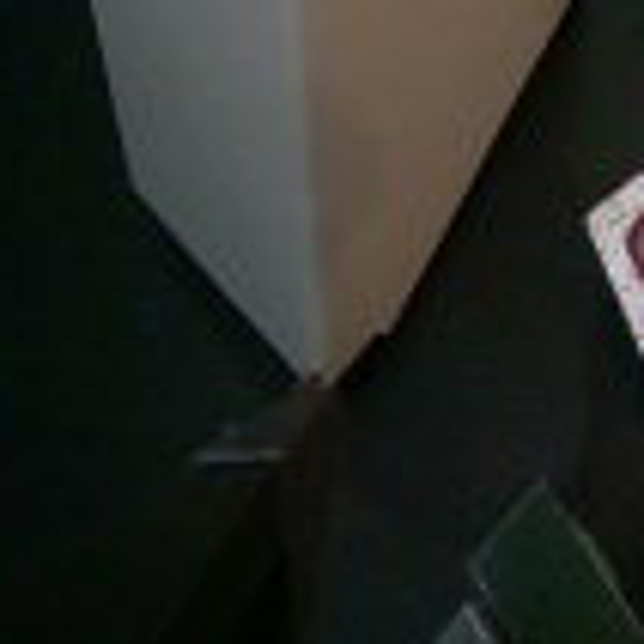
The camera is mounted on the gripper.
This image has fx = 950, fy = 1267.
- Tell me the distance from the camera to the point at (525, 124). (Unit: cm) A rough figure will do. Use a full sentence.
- The distance between the lens and the point at (525, 124) is 25 cm.
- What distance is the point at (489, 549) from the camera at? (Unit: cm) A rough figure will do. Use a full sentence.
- The point at (489, 549) has a depth from the camera of 20 cm.
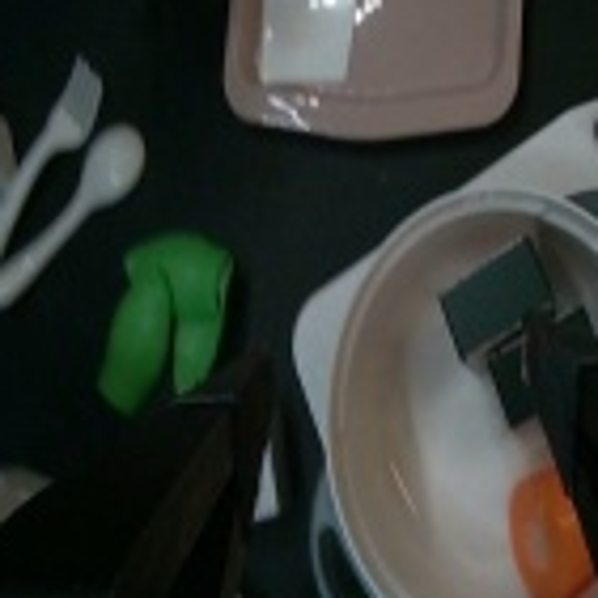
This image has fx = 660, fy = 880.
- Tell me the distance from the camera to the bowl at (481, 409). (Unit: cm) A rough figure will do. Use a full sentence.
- The distance between the lens and the bowl at (481, 409) is 27 cm.
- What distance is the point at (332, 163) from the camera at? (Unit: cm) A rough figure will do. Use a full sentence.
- The point at (332, 163) has a depth from the camera of 34 cm.
